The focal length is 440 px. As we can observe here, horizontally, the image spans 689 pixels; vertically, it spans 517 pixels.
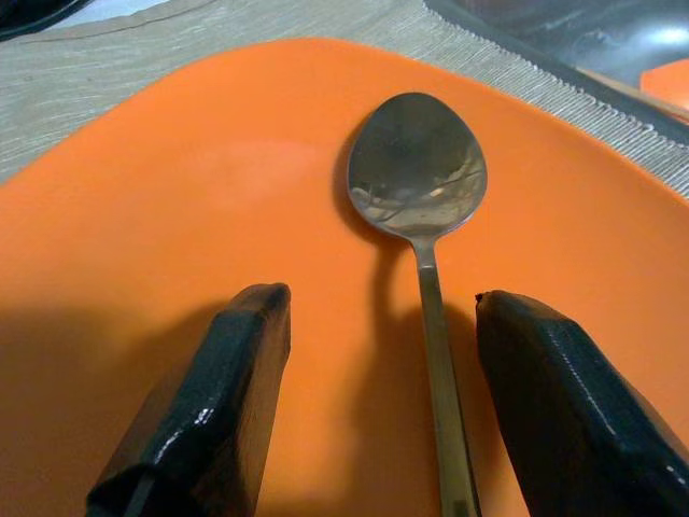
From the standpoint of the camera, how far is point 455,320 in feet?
0.357

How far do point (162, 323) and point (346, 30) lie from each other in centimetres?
17.2

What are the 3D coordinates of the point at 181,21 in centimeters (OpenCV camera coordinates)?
(-9.1, -13.2, 23.7)

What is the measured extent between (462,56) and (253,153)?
0.109 meters

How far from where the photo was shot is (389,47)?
201mm

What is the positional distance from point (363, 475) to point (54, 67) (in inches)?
9.27

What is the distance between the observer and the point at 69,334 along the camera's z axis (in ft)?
0.366

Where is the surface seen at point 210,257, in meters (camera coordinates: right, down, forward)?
(-0.040, -0.001, 0.127)

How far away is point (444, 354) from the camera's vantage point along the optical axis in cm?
9.6

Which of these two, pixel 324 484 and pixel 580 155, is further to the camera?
pixel 580 155

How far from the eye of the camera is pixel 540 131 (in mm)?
143

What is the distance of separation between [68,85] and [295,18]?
0.115m

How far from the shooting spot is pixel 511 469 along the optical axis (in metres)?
0.087

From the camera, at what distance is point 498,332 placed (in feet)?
0.293

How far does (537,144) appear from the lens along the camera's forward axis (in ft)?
0.459

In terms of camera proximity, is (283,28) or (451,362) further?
(283,28)

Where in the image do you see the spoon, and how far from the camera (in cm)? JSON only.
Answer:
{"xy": [419, 184], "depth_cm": 12.8}
